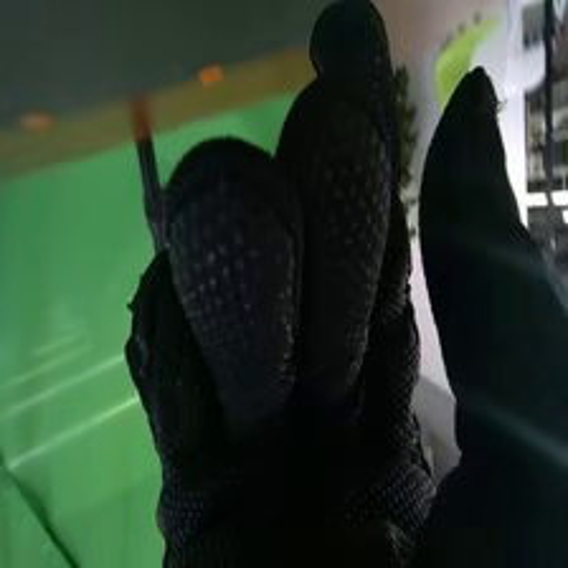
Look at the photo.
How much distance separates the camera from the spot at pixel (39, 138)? ~27.6 centimeters
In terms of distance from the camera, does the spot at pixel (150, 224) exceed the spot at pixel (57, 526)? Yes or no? no
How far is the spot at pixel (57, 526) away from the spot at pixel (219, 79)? ~136.4 centimeters
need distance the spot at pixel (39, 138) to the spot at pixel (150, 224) ~14.3 centimeters
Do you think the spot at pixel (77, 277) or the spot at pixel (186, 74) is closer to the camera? the spot at pixel (186, 74)
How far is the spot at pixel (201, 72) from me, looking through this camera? ~28.0 centimeters
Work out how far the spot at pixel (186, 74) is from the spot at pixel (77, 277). ~109.0 centimeters
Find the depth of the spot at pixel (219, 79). ~30.7 centimeters
